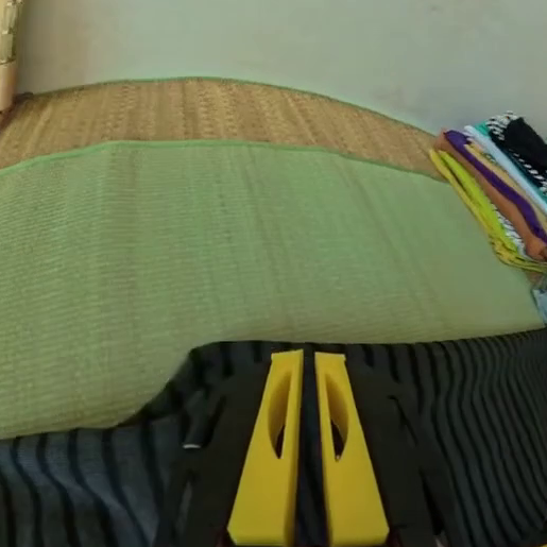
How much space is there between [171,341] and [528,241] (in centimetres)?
91.1

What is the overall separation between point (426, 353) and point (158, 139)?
1.862 ft

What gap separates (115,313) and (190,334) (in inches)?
3.70

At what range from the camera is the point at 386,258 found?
0.525 meters

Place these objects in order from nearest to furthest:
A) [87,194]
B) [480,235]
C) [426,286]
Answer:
1. [87,194]
2. [426,286]
3. [480,235]

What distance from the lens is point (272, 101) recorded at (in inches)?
28.94

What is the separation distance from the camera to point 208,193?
47.3 centimetres

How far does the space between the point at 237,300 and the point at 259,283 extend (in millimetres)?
42

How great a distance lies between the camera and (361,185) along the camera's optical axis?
63.3 cm

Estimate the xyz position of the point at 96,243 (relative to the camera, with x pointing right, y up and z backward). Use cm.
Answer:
(-23.2, 5.2, -36.8)

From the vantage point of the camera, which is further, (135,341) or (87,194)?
(87,194)

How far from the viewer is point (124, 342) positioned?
12.26 inches

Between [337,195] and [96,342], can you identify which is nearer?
[96,342]

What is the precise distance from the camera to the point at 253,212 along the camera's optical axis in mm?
480

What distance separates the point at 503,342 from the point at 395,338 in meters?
0.210

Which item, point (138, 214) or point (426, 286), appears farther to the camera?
point (426, 286)

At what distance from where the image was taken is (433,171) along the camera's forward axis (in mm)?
864

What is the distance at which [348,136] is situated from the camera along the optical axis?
75.8 centimetres

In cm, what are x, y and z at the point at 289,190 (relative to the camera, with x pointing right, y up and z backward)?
(2.6, 14.9, -53.9)

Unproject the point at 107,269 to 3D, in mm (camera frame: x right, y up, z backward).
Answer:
(-208, 16, -354)

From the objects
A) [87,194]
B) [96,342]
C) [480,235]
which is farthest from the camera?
[480,235]

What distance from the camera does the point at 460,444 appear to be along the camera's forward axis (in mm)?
297

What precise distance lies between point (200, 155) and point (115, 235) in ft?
0.726
